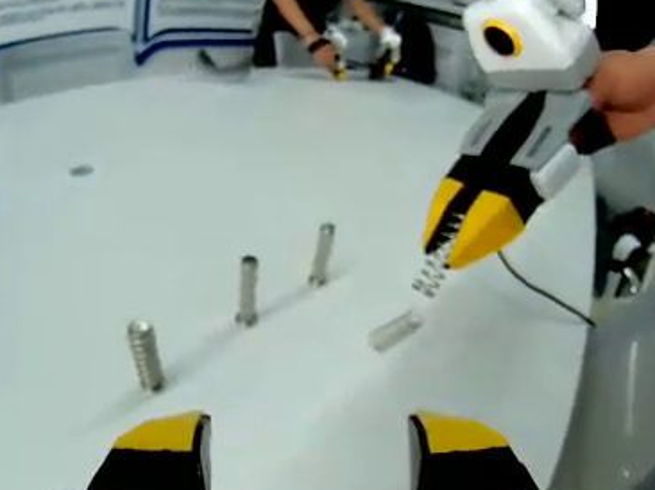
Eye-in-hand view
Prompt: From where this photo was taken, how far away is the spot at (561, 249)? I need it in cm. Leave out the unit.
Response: 48.6

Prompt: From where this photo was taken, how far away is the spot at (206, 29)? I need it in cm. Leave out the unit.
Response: 211.1

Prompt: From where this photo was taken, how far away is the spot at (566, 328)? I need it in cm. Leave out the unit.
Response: 33.7

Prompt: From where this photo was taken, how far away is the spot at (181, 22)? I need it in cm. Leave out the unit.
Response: 194.7

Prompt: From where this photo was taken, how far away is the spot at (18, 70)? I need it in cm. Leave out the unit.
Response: 65.3

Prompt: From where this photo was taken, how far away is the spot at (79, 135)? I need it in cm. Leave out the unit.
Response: 52.7

